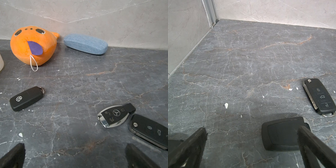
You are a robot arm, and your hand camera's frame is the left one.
Along whichever side is longest, how long is the blue-grey oblong case at (85, 43)? -> It's about 15.3 centimeters long.
Before the grasp: does the blue-grey oblong case at (85, 43) fit within a 3 centimeters grip aperture? -> no
Is the orange plush toy at (31, 45) farther from the camera than the chrome-edged star-badge key at (115, 116), or is it the other way around? -> The orange plush toy is further.
When you look at this picture and think about how far things are from the camera, which would you say is nearer, the dark flip key at (153, 132) or the blue-grey oblong case at (85, 43)? -> The nearer one is the dark flip key.
